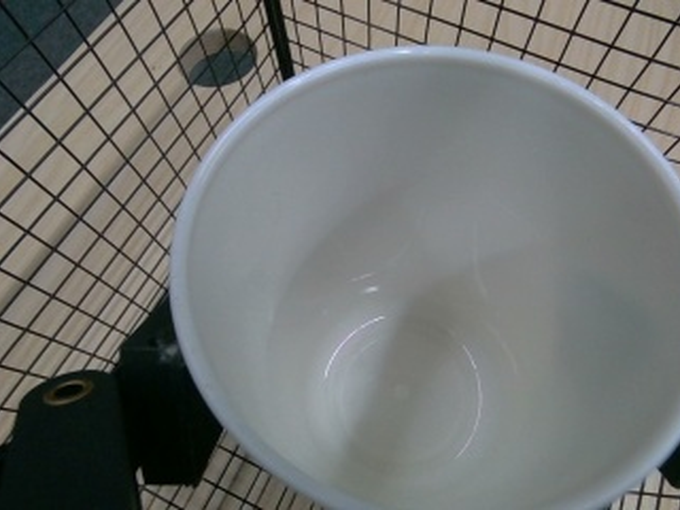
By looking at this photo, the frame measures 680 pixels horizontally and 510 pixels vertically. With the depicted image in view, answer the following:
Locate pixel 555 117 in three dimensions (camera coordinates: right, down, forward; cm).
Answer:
(3.2, -2.0, 6.6)

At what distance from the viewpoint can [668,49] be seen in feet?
0.913

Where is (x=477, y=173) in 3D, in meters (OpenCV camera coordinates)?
(0.025, -0.015, 0.082)

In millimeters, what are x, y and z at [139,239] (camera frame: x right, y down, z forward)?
(-103, -8, 244)

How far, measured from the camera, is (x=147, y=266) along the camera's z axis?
23.7 centimetres

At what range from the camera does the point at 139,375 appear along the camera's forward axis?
0.069m

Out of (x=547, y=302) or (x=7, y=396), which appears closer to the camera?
(x=547, y=302)

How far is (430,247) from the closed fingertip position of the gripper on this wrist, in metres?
0.015

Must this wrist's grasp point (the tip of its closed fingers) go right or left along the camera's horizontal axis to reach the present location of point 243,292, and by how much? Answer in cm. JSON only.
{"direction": "left", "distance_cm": 3.3}

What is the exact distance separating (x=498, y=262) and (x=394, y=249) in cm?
2.3

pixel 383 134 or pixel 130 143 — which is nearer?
pixel 383 134

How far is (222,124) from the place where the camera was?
27.4cm

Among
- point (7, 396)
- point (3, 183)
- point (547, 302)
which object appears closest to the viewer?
point (547, 302)

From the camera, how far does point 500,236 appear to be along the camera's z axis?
0.088 m

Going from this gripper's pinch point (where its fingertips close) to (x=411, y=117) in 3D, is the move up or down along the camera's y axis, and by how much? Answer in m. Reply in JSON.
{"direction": "up", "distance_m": 0.030}

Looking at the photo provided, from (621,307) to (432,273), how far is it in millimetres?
47

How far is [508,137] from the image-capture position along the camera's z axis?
0.073m

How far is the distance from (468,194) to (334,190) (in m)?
0.026

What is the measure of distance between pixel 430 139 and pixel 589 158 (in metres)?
0.026

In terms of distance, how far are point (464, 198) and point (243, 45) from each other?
262 millimetres

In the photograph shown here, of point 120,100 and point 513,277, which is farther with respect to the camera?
point 120,100

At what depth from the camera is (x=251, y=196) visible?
0.071 meters

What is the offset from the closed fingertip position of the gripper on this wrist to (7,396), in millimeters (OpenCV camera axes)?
(-167, 56, 105)

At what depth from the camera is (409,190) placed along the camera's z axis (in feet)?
0.296

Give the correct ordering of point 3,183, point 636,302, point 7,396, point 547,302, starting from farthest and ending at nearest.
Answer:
point 3,183, point 7,396, point 547,302, point 636,302

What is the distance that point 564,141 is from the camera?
6.7 cm
